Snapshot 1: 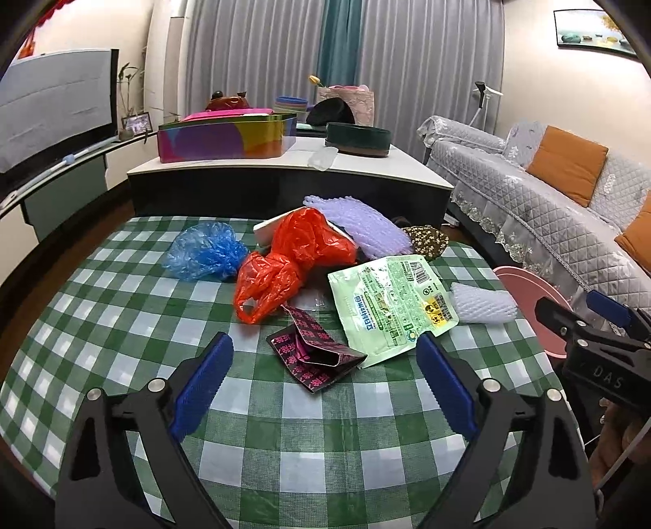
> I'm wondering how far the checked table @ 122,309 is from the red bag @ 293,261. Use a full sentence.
The distance separating the red bag @ 293,261 and the checked table @ 122,309 is roughly 8.5 inches.
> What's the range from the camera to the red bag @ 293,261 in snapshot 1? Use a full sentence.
The camera sees the red bag @ 293,261 in snapshot 1 at a depth of 10.0 inches.
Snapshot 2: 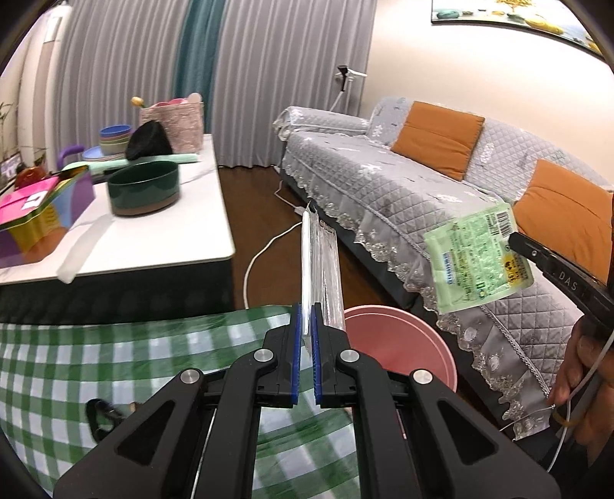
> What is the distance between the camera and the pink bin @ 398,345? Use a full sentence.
The distance between the lens and the pink bin @ 398,345 is 16.7 inches.
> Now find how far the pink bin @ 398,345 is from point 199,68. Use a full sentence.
The distance from point 199,68 to the pink bin @ 398,345 is 82.2 inches.
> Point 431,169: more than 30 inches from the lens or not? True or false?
True
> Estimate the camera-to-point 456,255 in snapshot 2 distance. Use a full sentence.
The range from the camera to point 456,255 in snapshot 2 is 8.7 inches.
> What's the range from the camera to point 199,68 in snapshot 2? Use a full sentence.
Point 199,68 in snapshot 2 lies at roughly 50.7 inches from the camera.
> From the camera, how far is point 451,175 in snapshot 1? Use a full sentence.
Point 451,175 in snapshot 1 sits 49.2 inches from the camera.
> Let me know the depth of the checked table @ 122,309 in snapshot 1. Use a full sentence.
The z-distance from the camera to the checked table @ 122,309 in snapshot 1 is 8.6 inches.
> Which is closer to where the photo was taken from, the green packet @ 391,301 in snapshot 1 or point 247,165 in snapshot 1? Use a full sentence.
Comparing how far the green packet @ 391,301 in snapshot 1 and point 247,165 in snapshot 1 are from the camera, the nearer is the green packet @ 391,301 in snapshot 1.
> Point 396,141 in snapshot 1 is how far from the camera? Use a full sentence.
From where the picture was taken, point 396,141 in snapshot 1 is about 78.0 inches away.
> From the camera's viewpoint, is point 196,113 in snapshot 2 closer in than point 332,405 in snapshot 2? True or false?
False
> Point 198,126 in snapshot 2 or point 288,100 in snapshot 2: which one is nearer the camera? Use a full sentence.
Of point 198,126 in snapshot 2 and point 288,100 in snapshot 2, the one in front from the camera's view is point 198,126 in snapshot 2.
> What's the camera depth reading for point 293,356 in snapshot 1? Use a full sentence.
From where the picture was taken, point 293,356 in snapshot 1 is about 8.0 inches away.
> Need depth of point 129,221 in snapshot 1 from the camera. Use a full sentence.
The estimated depth of point 129,221 in snapshot 1 from the camera is 14.8 inches.
